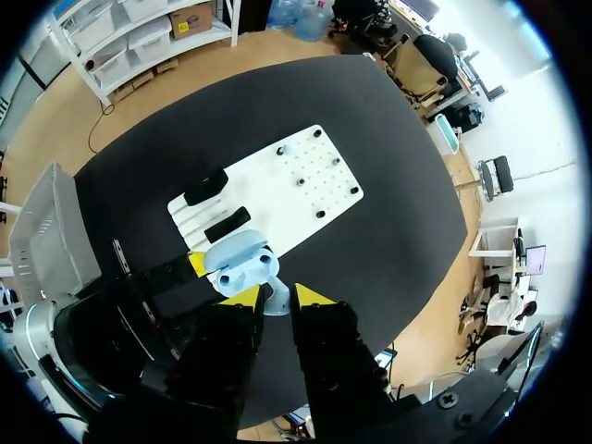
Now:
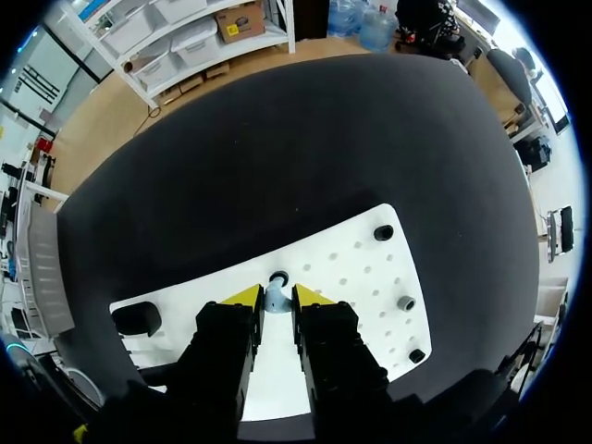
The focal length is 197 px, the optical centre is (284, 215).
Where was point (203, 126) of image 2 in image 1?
[228, 98]
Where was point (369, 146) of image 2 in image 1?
[308, 106]
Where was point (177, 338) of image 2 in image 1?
[231, 199]
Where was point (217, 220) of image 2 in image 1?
[247, 136]
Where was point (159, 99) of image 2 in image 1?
[113, 96]
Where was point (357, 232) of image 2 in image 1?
[309, 136]
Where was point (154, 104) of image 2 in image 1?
[108, 102]
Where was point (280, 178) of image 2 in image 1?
[273, 118]
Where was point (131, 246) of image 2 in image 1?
[189, 160]
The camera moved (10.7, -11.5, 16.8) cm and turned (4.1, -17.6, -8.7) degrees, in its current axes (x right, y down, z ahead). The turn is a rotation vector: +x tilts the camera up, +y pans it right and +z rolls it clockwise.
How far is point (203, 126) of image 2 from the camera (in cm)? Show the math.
In image 1: (228, 98)
Lens distortion: too large to triangulate
Depth ≈ 16.6 cm
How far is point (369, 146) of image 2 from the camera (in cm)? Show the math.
In image 1: (308, 106)
Lens distortion: too large to triangulate
Depth ≈ 15.1 cm
